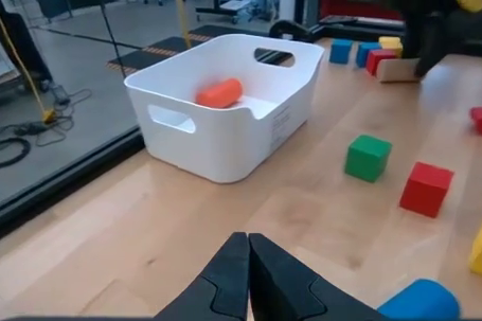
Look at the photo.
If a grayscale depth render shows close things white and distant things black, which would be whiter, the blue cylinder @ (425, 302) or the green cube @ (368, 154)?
The blue cylinder.
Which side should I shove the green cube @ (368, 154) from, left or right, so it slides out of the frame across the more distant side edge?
Right.
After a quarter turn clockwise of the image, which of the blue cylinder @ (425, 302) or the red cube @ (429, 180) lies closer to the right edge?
The red cube.
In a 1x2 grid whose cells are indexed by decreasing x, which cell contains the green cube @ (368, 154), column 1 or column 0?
Column 0.
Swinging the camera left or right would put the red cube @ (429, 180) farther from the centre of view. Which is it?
Left.
